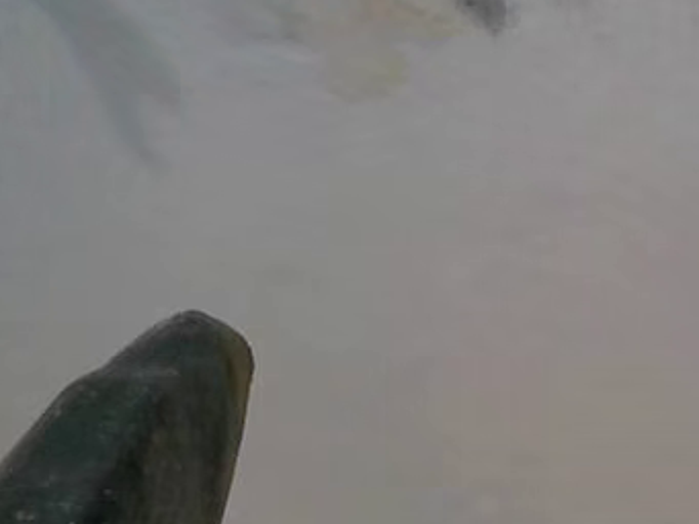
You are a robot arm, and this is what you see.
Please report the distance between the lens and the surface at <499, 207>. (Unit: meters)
Looks like 0.360 meters.
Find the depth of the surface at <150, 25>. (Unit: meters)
The depth is 0.340 meters.
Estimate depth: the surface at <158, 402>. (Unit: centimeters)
About 7.7 centimeters.
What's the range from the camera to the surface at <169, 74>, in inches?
Depth: 13.7 inches.
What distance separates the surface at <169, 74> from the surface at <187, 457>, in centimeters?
That's roughly 28.9 centimeters.
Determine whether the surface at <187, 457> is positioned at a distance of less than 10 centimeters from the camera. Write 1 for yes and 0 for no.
1
